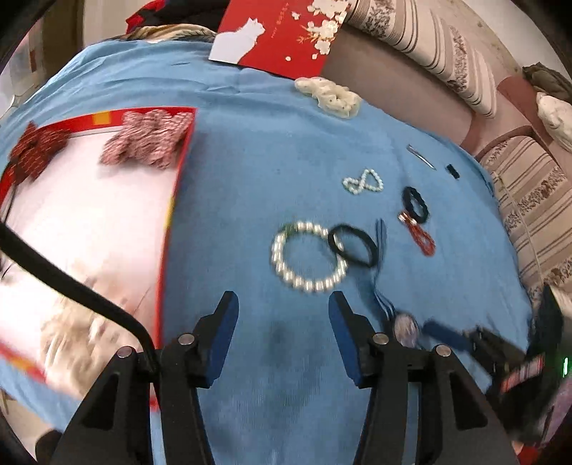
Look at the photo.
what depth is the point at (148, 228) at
approx. 14.8 cm
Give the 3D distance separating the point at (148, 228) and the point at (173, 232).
approx. 2.2 cm
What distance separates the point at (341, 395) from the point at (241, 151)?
approx. 25.0 cm
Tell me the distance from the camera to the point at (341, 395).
approx. 13.5 cm
